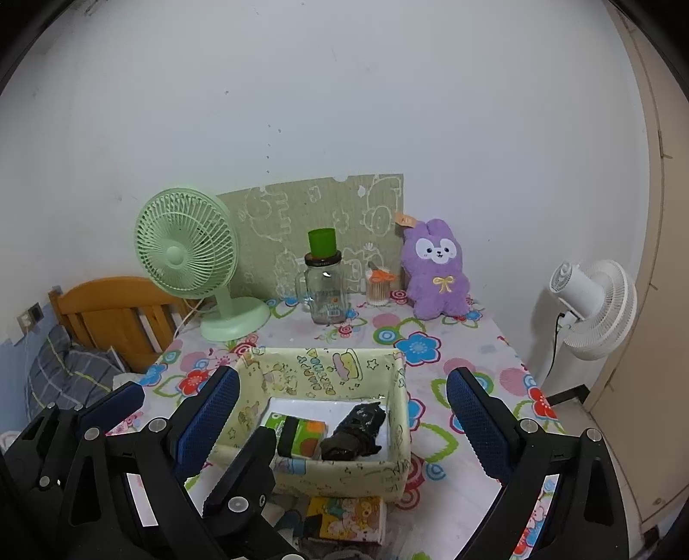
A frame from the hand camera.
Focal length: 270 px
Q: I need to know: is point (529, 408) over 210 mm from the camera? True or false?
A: true
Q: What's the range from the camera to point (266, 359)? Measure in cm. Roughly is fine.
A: approximately 32 cm
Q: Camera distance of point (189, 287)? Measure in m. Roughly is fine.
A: approximately 0.42 m
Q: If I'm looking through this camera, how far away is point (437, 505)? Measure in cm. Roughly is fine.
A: approximately 20 cm
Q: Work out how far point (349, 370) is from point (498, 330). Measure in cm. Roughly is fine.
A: approximately 33 cm
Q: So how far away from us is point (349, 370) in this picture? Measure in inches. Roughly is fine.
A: approximately 12 in
